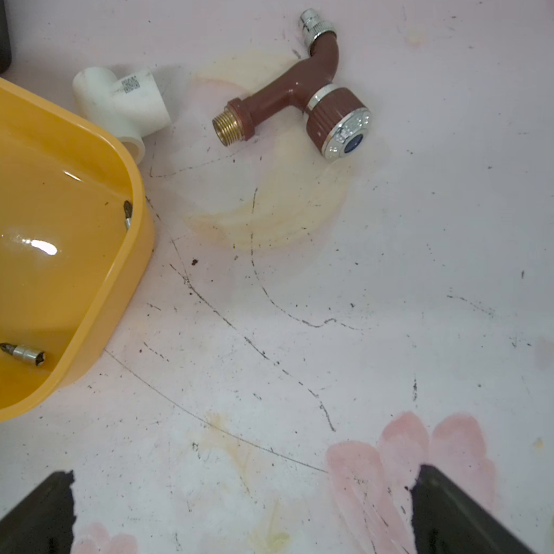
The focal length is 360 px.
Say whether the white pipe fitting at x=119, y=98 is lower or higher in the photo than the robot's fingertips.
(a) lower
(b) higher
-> (b) higher
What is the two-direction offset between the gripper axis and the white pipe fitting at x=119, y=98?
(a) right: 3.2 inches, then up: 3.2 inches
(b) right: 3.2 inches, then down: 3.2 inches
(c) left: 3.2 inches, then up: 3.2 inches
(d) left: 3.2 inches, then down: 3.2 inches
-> (c) left: 3.2 inches, then up: 3.2 inches
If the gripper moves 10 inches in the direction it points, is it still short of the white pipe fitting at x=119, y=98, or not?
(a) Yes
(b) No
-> (b) No
